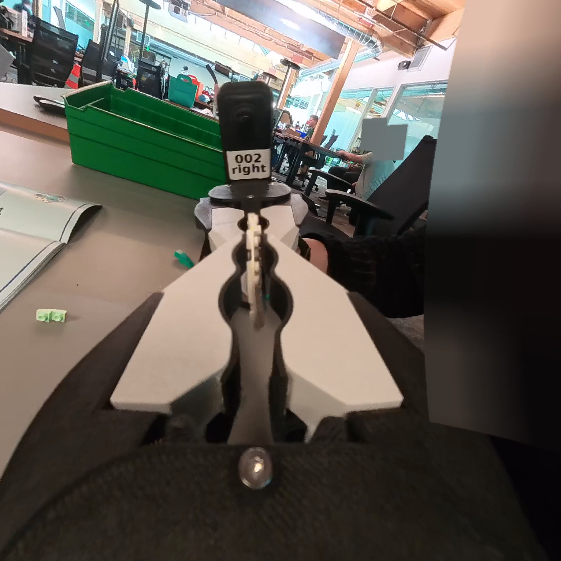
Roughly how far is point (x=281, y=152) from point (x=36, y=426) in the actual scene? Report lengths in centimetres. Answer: The distance is about 504.2 centimetres.
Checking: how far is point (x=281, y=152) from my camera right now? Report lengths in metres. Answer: It's about 4.642 metres away.
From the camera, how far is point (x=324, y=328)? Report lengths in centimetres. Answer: Roughly 8.4 centimetres from the viewpoint.
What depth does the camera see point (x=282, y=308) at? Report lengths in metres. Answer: I'd estimate 0.104 metres.
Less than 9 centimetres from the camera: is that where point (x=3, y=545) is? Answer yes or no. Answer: yes
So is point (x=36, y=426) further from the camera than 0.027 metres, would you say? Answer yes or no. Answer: yes
